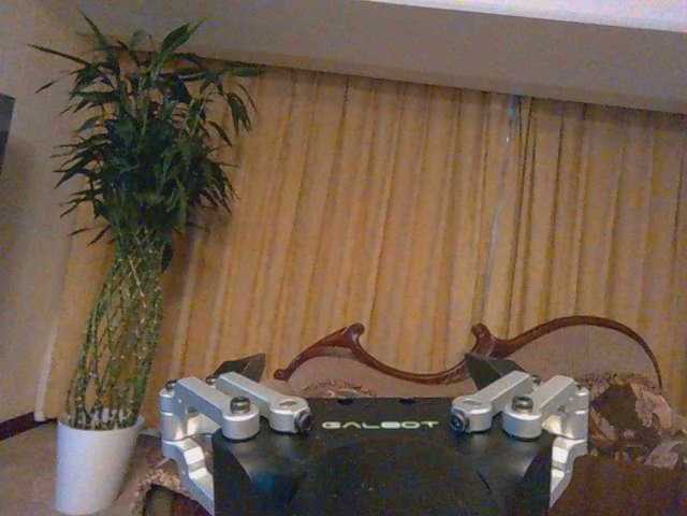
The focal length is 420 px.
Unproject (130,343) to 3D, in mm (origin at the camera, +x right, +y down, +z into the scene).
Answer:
(-990, 371, 1933)

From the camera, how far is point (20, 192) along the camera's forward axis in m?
2.15

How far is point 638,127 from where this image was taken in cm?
248.9

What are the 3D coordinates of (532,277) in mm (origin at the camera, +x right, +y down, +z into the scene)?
(1082, 86, 2427)

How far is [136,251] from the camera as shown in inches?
72.26

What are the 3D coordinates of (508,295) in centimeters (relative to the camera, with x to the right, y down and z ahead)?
(93.4, 18.4, 241.5)

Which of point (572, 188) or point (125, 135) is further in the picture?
point (572, 188)

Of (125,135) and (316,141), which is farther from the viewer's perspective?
(316,141)

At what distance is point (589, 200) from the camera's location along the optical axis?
2.46m

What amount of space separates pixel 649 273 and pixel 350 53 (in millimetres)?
2096

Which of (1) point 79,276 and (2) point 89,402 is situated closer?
(2) point 89,402

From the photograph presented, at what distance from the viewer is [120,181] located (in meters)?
1.75

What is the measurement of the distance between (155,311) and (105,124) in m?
0.83

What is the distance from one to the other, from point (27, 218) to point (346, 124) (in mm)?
1824

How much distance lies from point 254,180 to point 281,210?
24.9cm

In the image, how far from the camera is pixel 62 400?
239.0cm

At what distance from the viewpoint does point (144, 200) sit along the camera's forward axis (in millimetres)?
1772

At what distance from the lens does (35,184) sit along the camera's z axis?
2239 millimetres

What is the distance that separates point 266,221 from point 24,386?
5.368 ft

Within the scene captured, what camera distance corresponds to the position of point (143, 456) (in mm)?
2074

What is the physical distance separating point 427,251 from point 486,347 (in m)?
0.73
